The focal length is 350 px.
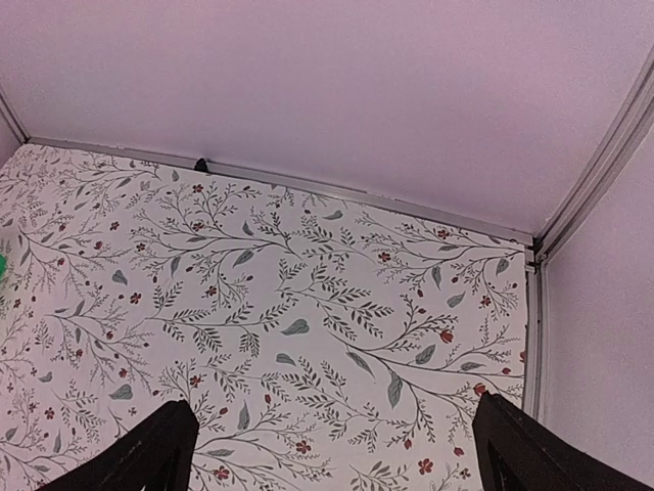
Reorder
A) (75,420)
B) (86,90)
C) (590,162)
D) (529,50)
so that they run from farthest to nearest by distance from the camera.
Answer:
(86,90), (590,162), (75,420), (529,50)

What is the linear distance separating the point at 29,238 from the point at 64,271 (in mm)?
141

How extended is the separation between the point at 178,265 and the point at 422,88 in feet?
1.227

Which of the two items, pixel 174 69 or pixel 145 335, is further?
pixel 174 69

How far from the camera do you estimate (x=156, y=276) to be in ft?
1.384

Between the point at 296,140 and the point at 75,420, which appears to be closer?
the point at 75,420

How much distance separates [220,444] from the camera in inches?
12.21

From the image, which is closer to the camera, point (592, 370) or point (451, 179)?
point (592, 370)

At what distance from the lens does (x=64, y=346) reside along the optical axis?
0.358 metres

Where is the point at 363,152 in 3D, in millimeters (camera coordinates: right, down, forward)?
(47, -122, 462)

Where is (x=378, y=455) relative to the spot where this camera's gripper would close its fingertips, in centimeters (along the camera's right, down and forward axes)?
(4.9, 16.3, 21.3)

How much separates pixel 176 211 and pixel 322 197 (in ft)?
0.717

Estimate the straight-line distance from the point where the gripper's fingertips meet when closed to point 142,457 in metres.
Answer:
0.055

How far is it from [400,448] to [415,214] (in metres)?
0.308

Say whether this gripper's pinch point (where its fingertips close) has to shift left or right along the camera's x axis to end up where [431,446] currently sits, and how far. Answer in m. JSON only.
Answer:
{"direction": "right", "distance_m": 0.106}

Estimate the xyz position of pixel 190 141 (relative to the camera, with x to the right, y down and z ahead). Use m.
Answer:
(-0.231, -0.170, 0.537)

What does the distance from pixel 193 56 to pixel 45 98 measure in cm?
44.6

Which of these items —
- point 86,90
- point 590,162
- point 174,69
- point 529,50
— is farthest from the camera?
point 86,90

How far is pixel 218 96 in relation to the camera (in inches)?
17.56

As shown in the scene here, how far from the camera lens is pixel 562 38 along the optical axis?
251 millimetres

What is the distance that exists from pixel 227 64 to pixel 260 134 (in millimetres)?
118

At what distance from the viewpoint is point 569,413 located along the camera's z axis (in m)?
0.296

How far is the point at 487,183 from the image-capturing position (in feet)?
1.435

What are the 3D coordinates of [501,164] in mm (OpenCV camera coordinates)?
(222, -101, 403)

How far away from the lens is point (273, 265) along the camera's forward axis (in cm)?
43.3

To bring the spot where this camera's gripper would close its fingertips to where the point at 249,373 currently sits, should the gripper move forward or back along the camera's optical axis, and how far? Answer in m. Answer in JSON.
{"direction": "forward", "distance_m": 0.262}

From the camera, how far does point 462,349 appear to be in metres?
0.370
